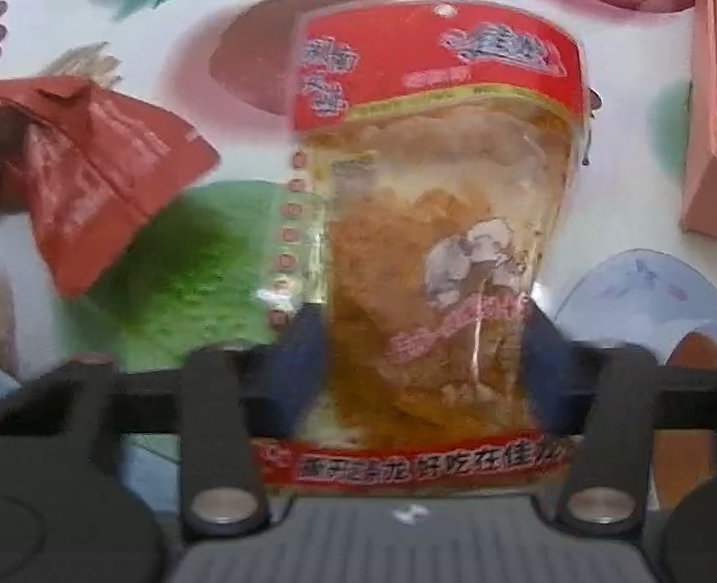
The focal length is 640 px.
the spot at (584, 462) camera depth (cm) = 7
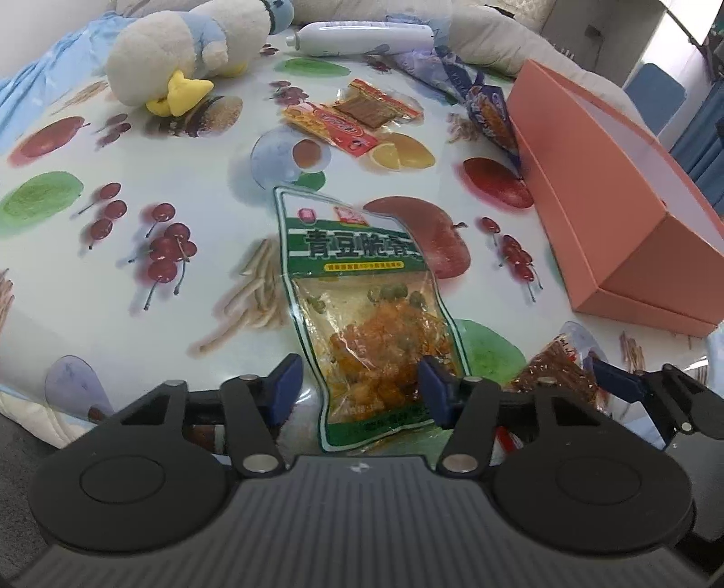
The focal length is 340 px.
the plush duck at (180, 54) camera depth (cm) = 23
